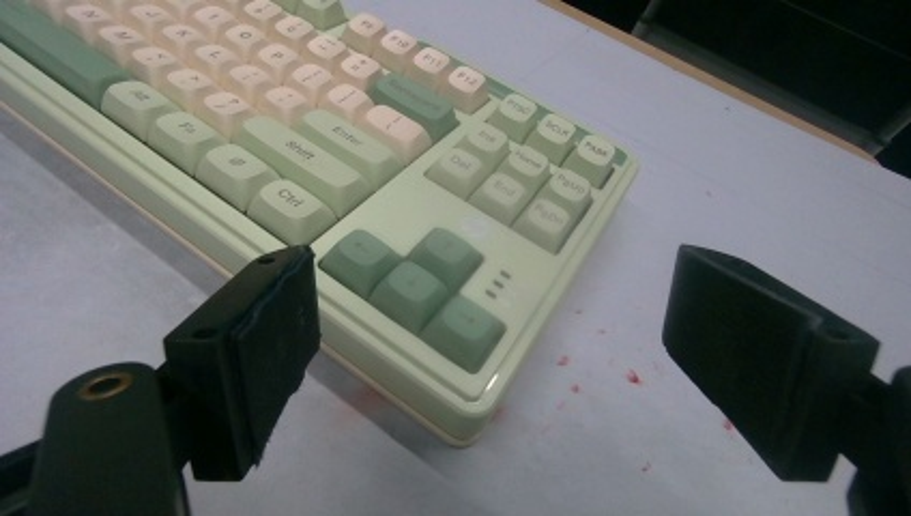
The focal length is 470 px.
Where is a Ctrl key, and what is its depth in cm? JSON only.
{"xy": [288, 211], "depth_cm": 14.3}
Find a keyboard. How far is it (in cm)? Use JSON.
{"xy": [286, 125], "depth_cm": 17.4}
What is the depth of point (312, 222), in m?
0.146
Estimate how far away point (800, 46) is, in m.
1.329
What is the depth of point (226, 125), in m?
0.164
